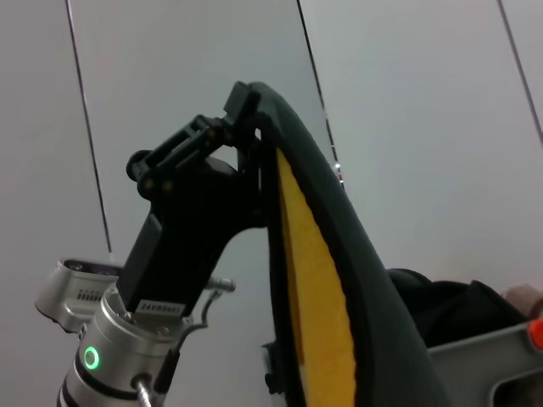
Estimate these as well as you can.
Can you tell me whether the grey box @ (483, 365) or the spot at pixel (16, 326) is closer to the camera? Pretty sure it's the grey box @ (483, 365).
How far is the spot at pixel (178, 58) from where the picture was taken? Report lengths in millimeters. That's 855 millimeters.
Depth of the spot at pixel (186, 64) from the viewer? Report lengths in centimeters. About 85.6 centimeters.
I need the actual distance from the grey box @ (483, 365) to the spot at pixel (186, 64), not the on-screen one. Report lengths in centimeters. They're about 65.9 centimeters apart.
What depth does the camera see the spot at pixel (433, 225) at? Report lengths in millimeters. That's 693 millimeters.
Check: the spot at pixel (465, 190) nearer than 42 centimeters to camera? no
